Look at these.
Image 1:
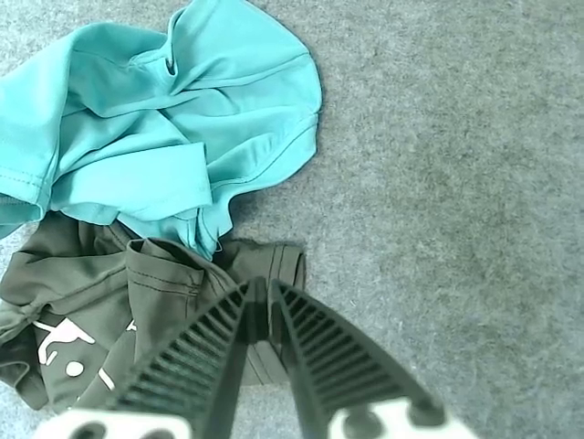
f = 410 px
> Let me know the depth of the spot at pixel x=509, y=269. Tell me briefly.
It's about 29.1 cm away.
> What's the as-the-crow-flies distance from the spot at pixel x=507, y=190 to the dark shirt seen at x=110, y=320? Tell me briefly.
Approximately 28.6 cm.
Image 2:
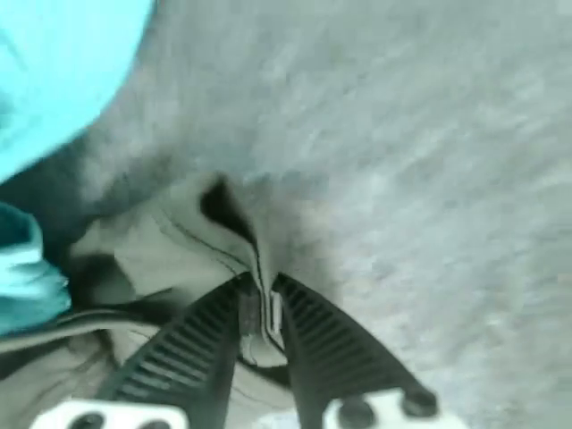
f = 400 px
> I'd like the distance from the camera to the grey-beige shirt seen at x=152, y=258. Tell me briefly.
Around 13.2 cm.
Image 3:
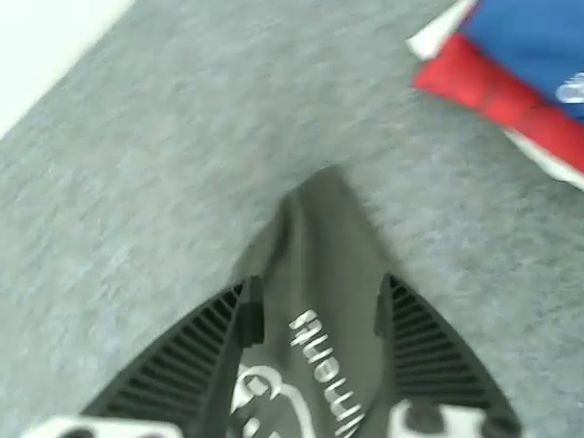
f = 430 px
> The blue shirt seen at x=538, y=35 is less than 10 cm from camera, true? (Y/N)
N
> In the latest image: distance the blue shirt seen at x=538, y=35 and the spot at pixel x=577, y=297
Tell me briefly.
Straight line: 17.2 cm.
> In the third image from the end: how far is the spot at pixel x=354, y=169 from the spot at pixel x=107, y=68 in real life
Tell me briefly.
It comes to 19.3 cm.
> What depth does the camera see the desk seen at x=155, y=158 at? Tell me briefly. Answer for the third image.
I'd estimate 35.3 cm.
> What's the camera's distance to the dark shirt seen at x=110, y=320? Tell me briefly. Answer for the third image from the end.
Depth: 26.4 cm.
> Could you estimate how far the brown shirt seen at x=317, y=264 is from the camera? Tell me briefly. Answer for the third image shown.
The depth is 31.2 cm.
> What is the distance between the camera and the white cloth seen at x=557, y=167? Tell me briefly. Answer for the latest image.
Somewhere near 29.9 cm.
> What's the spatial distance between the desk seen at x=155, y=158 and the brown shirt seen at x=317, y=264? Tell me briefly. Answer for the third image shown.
Around 15.9 cm.
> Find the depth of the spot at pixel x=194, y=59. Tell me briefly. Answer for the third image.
37.4 cm or so.
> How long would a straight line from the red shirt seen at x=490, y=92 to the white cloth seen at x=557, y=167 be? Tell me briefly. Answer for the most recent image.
It comes to 6.9 cm.
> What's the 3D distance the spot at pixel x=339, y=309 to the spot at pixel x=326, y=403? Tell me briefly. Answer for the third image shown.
About 6.1 cm apart.
